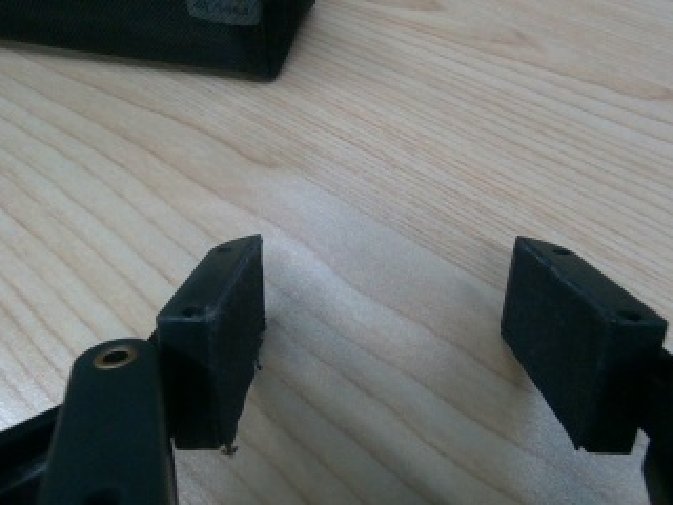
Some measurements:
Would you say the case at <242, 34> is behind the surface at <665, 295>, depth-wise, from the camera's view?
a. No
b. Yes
b
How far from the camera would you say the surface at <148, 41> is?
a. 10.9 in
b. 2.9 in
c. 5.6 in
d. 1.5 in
c
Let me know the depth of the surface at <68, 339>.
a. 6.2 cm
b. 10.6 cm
b
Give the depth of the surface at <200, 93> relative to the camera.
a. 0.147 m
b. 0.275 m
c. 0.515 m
a
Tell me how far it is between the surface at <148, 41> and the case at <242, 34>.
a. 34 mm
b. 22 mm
a
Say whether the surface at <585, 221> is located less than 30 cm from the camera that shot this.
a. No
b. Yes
b
